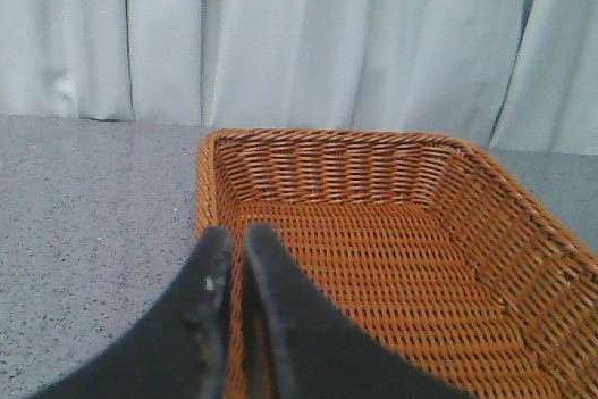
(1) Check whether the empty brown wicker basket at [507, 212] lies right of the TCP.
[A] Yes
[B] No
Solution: A
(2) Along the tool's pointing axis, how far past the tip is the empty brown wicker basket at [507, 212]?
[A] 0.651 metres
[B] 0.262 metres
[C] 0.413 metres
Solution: B
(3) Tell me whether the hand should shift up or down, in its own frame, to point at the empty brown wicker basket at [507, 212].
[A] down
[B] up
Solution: A
